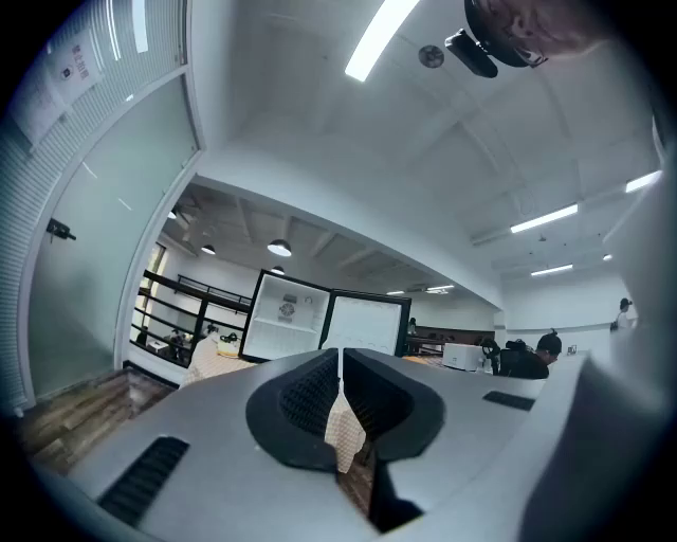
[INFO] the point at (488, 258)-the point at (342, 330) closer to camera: the point at (342, 330)
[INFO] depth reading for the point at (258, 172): 165 cm
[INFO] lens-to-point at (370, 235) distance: 211 cm
